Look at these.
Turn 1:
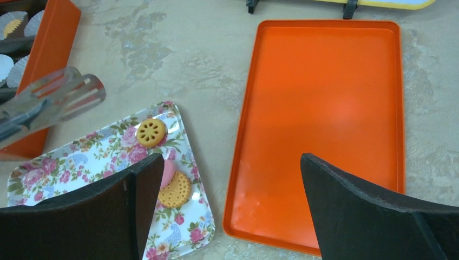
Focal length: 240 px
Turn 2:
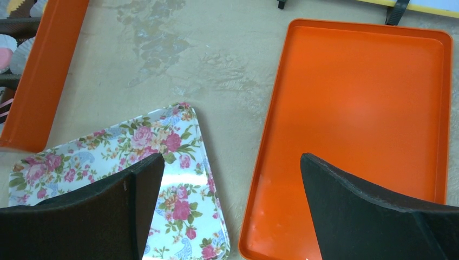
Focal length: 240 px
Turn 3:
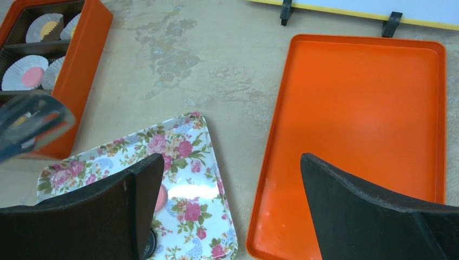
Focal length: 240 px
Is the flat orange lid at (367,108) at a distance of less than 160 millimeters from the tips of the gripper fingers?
no
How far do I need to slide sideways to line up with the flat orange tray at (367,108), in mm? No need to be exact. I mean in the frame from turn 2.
right by 170
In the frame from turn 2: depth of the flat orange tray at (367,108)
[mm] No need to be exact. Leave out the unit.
292
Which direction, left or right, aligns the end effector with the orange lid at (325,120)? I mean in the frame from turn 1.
right
